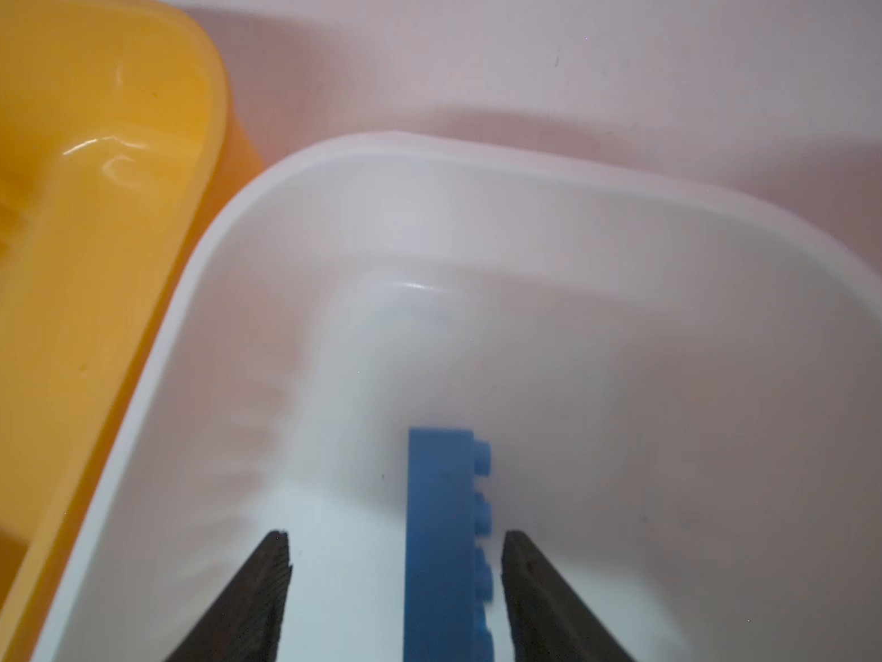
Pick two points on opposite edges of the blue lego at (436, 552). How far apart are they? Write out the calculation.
Real size ≈ 2.3 cm
Edge pixels: (405, 552), (484, 552)
Size in the image = 484 - 405 = 79 px
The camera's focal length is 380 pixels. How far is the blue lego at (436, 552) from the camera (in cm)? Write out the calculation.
Depth = focal length * real size / size in the image = 380 * 2.3 / 79 = 11.1 cm
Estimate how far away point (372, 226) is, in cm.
12.1
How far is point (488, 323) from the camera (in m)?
0.142
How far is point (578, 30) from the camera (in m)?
0.172
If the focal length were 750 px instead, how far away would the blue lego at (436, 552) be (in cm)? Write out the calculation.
Depth = focal length * real size / size in the image = 750 * 2.3 / 79 = 21.8 cm
